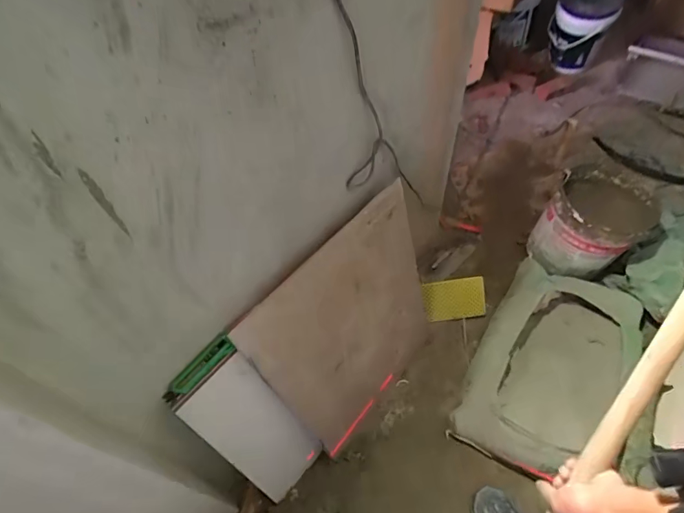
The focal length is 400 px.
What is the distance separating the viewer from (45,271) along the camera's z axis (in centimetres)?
45.0

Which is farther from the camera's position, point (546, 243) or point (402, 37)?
point (546, 243)

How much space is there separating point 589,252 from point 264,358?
114.0cm

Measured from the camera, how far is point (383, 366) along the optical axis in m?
1.179

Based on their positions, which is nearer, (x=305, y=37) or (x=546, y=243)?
(x=305, y=37)

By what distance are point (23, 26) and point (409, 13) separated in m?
0.687

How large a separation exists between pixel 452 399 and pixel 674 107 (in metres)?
2.023

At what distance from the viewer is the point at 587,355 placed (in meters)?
1.277

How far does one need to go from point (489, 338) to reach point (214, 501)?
34.57 inches

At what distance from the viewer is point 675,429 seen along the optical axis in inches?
45.23

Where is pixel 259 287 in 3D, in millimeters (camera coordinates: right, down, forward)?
(-182, 68, 887)

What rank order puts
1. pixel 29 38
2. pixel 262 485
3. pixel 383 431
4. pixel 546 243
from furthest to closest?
pixel 546 243, pixel 383 431, pixel 262 485, pixel 29 38

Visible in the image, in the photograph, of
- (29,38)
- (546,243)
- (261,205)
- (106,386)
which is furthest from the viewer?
(546,243)

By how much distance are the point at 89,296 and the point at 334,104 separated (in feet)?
2.022

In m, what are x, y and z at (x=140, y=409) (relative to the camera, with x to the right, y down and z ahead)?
(-0.342, 0.260, 0.682)

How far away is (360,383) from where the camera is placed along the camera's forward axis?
1126 millimetres

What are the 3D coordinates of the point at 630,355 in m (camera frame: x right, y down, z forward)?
(0.900, 0.308, 1.254)

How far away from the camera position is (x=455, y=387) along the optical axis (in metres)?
1.294

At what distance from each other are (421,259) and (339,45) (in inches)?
39.34

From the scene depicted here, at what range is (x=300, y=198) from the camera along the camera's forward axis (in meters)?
0.809

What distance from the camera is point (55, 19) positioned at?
1.138ft

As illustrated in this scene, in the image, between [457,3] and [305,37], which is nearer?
[305,37]

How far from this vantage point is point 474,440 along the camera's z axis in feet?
3.725
